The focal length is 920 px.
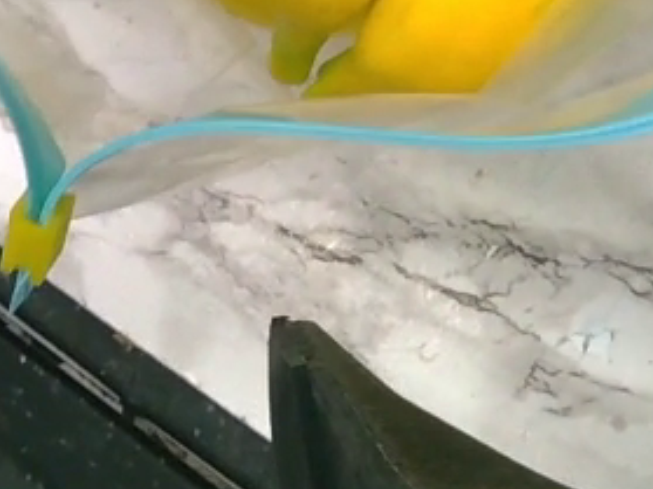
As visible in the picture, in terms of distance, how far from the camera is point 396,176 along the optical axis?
294 millimetres

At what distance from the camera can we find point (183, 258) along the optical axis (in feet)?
1.055

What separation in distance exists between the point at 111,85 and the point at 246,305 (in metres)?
0.093

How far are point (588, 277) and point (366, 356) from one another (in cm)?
7.2

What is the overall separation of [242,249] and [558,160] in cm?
10.4

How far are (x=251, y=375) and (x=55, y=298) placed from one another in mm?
86

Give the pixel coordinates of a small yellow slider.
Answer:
(36, 232)

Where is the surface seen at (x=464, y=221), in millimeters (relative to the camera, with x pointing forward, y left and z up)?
(289, -41, 7)

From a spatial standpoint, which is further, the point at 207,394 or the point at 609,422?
the point at 207,394

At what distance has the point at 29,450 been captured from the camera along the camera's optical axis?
354mm

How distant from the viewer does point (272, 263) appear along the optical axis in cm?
31.1

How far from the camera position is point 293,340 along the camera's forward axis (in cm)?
13.6

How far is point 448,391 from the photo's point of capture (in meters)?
0.296

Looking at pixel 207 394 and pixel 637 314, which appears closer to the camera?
pixel 637 314

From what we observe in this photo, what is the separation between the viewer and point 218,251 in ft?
1.039

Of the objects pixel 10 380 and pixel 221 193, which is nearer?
pixel 221 193

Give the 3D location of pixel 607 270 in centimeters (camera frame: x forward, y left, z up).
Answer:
(27.8, -7.8, -0.7)

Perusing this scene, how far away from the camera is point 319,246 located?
1.001 feet
